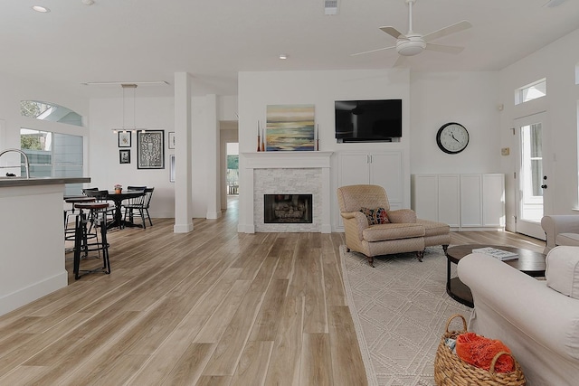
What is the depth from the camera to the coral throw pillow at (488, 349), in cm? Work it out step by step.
Edges: (455, 344), (514, 362)
Physical size across the view ~ 26.2 cm
Apparent size = sqrt((514 - 455)**2 + (362 - 344)**2) = 62 px
Focal length ~ 330 px
Depth = focal length * physical size / apparent size = 330 * 26.2 / 62 = 139.5 cm
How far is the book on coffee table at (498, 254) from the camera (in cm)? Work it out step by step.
Edges: (475, 248), (516, 259)
Physical size across the view ~ 36.7 cm
Apparent size = sqrt((516 - 475)**2 + (259 - 248)**2) = 42 px
Depth = focal length * physical size / apparent size = 330 * 36.7 / 42 = 288.4 cm
